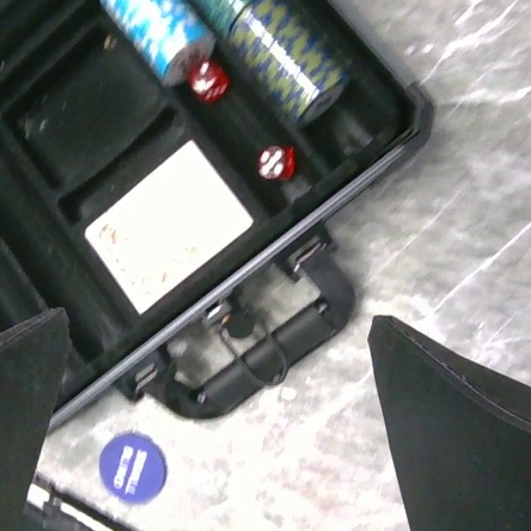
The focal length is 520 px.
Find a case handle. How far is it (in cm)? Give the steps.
Location: (257, 371)
Edge pixels: (176, 413), (345, 275)
Size in the image = √((345 − 176)² + (413 − 275)²) = 218 px
Physical size ≈ 13.4 cm
Distance = focal length × physical size / size in the image = 520 × 13.4 / 218 = 32.0 cm
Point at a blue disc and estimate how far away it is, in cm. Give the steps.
Location: (133, 467)
Edge pixels: (132, 433), (132, 502)
Size in the image = 502 − 433 = 69 px
Physical size ≈ 4.8 cm
Distance = focal length × physical size / size in the image = 520 × 4.8 / 69 = 36.2 cm
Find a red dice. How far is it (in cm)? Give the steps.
Location: (207, 75)
Edge pixels: (193, 65), (223, 95)
Size in the image = √((223 − 193)² + (95 − 65)²) = 42 px
Physical size ≈ 2.5 cm
Distance = focal length × physical size / size in the image = 520 × 2.5 / 42 = 31.0 cm
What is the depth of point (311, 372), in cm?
33.1
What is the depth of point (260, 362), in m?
0.315
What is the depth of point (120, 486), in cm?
35.5
